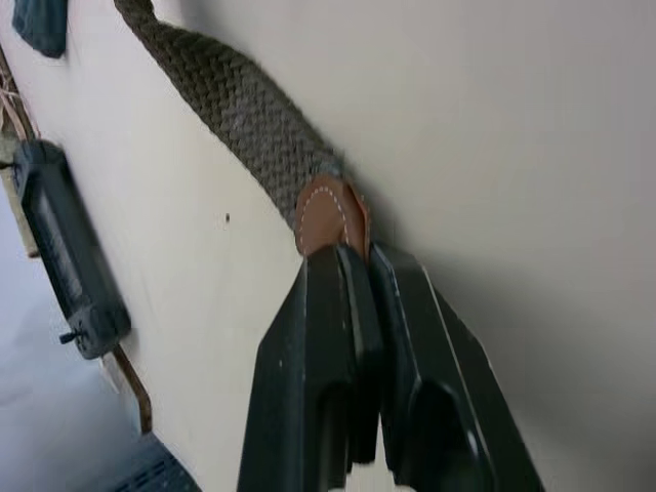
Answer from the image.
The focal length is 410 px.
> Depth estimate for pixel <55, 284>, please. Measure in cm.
42.2 centimetres
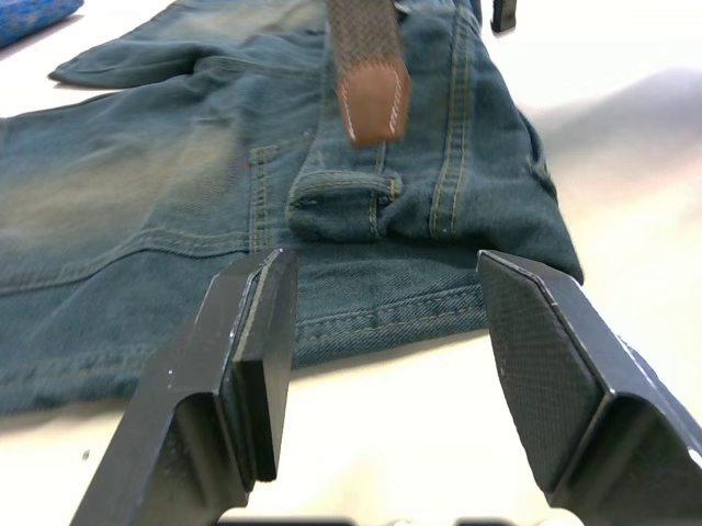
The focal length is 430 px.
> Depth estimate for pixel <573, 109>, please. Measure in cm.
24.9 centimetres
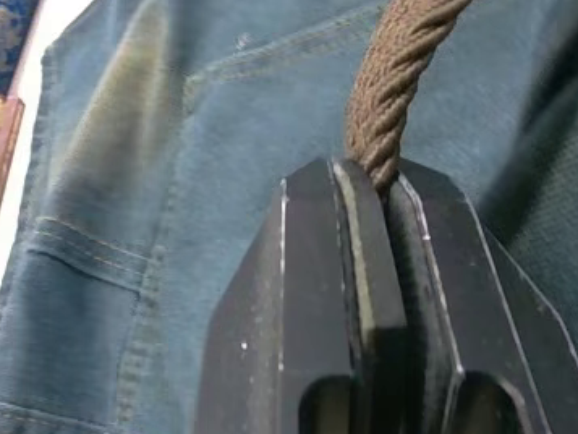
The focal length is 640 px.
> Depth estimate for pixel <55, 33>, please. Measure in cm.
47.0 centimetres
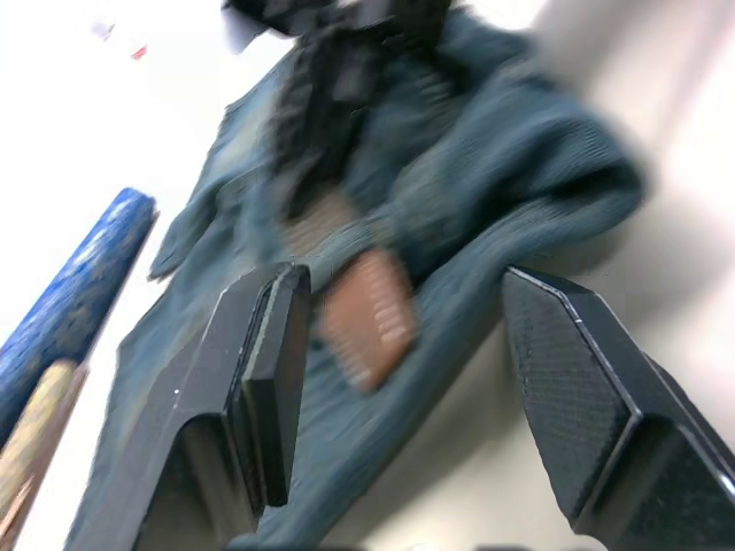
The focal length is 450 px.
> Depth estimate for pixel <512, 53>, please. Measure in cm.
16.9 centimetres
